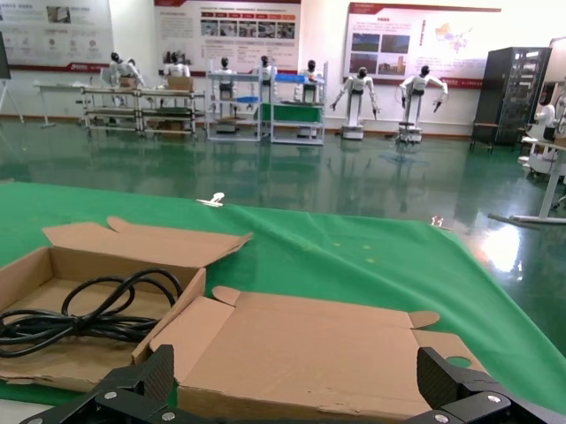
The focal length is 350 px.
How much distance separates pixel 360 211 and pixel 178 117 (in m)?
3.749

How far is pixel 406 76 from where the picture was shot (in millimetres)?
5542

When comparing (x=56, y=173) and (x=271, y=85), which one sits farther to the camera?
(x=271, y=85)

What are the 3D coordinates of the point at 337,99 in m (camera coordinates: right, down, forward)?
(0.808, -1.750, 5.306)

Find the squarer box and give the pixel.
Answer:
(84, 309)

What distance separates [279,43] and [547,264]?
4903mm

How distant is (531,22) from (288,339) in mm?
6577

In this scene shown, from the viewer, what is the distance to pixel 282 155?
14.984 feet

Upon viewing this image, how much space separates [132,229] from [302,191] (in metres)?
2.743

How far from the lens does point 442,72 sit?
5486 millimetres

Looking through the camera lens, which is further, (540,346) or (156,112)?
(156,112)

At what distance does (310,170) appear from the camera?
4.074m

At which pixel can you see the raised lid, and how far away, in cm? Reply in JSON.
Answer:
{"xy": [309, 349], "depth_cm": 39.8}

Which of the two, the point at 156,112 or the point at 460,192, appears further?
the point at 156,112

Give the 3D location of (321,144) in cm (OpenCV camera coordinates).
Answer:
(55.3, -103.8, 521.9)

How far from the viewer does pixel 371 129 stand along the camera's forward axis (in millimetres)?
5834

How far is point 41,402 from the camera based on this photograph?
13.30 inches

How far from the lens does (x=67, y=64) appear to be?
19.117 ft

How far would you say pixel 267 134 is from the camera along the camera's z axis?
541.2cm
